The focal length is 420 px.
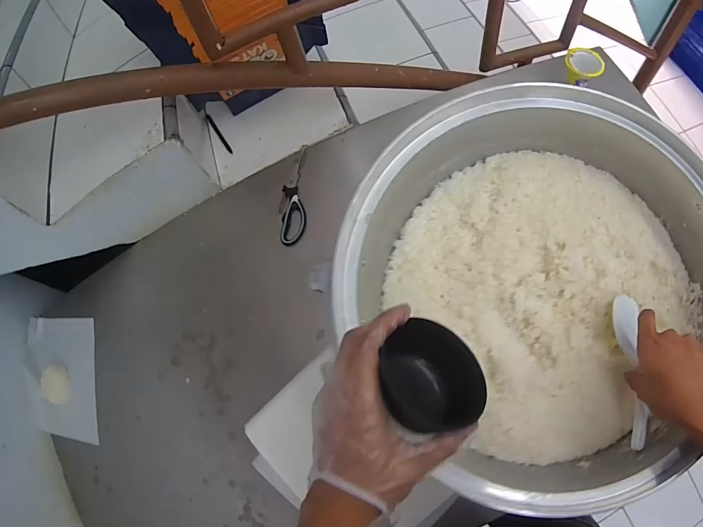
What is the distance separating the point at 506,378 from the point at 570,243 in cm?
18.8

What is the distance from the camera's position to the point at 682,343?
31.5 cm

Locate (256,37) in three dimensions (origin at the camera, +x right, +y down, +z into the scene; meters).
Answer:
(-0.164, -0.321, 0.549)

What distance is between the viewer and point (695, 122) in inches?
57.70

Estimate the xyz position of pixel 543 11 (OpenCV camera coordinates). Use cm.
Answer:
(96.9, -144.0, 186.2)

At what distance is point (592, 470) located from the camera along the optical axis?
364 millimetres

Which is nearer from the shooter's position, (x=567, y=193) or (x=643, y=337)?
(x=643, y=337)

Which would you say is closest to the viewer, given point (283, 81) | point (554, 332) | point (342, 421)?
point (342, 421)

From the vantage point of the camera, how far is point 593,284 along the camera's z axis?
1.481 ft

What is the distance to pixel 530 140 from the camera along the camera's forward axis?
1.662ft

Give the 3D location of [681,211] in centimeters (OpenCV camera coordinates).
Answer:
(41.9, -6.9, 41.5)

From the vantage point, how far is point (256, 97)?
80.9 centimetres

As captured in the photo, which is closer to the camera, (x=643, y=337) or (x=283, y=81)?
(x=643, y=337)

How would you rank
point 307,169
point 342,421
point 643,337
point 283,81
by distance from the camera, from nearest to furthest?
point 342,421 < point 643,337 < point 283,81 < point 307,169

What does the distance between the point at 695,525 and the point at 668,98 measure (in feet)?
6.76

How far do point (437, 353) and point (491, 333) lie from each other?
16.9 cm

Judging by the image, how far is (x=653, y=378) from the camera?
324mm

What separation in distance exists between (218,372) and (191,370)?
0.06 m

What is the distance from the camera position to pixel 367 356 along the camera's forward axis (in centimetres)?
28.3

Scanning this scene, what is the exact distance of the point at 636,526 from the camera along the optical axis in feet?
3.44

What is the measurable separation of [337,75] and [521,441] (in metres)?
0.65

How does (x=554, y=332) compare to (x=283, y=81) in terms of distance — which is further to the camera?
(x=283, y=81)

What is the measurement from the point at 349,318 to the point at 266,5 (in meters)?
0.53
